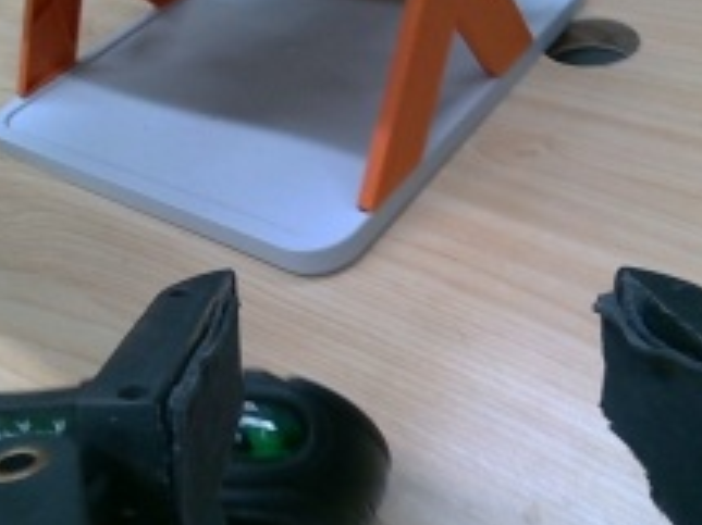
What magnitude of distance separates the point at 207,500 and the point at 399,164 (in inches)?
8.47

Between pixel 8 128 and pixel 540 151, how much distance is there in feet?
0.898

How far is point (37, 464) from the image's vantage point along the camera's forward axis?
65 millimetres

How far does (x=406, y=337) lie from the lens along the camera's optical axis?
250mm

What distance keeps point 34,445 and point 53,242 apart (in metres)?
0.274

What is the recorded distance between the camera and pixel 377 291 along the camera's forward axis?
267 mm

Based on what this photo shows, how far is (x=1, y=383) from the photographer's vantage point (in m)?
0.266

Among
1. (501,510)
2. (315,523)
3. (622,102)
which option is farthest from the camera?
(622,102)

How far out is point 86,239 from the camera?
1.042 feet

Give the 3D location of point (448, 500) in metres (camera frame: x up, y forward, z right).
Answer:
(-0.069, 0.205, 0.029)

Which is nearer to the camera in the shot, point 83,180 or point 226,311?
point 226,311

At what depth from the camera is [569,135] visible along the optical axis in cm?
31.5

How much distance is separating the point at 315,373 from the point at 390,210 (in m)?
0.078

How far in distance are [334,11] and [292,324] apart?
0.743ft

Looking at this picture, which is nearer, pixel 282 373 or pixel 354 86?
pixel 282 373

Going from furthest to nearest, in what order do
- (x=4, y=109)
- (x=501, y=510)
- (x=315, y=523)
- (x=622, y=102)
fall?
1. (x=4, y=109)
2. (x=622, y=102)
3. (x=501, y=510)
4. (x=315, y=523)

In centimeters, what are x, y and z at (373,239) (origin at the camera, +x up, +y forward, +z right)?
(0.9, 28.6, 0.9)

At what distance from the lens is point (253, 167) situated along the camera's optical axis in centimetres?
31.6

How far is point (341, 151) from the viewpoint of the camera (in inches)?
12.36

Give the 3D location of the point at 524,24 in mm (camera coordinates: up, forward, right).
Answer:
(113, 336, 82)

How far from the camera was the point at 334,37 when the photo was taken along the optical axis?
1.281ft

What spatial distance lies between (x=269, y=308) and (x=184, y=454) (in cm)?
20.0

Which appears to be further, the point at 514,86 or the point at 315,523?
the point at 514,86
